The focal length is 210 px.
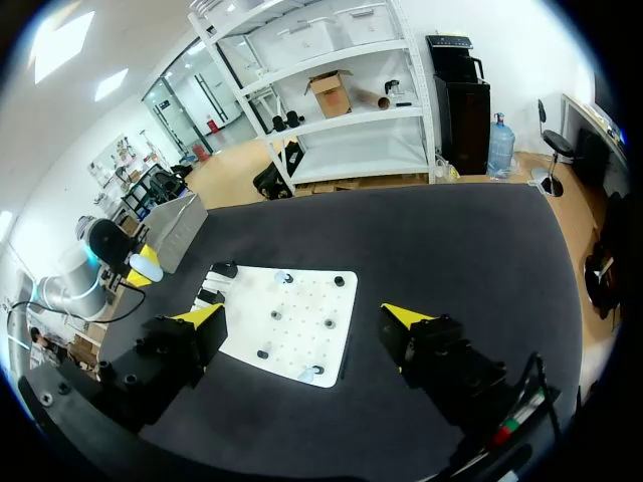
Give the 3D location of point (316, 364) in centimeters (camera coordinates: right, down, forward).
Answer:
(0.9, 15.7, 22.3)

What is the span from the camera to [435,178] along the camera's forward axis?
1.244 m

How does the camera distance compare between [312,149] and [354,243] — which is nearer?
[354,243]

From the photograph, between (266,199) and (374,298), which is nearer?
(374,298)

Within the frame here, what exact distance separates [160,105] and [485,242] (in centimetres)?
461.3

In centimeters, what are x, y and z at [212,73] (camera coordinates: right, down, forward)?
(-163.9, -272.5, 254.9)

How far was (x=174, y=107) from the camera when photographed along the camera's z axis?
2948 millimetres

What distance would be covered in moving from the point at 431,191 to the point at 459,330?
1.110ft

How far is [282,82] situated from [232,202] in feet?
4.385

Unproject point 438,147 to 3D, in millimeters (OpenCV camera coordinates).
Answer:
(1065, -721, 1410)

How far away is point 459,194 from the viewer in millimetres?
306

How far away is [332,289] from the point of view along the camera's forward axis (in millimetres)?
284

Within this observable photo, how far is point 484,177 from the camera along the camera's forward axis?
113.8 centimetres

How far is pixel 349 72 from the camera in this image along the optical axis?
102.9 centimetres

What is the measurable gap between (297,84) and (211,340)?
1794mm

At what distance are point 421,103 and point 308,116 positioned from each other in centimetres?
80.5

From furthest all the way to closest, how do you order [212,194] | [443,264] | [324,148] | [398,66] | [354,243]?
1. [212,194]
2. [324,148]
3. [398,66]
4. [354,243]
5. [443,264]

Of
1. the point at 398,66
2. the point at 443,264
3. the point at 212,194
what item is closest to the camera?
the point at 443,264

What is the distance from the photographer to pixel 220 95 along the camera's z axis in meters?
2.936

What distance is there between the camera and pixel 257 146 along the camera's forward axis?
3.140m

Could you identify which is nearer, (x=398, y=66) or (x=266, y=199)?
(x=398, y=66)

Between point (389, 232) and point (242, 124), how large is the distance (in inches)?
160.00

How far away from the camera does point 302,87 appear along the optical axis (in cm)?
139.2
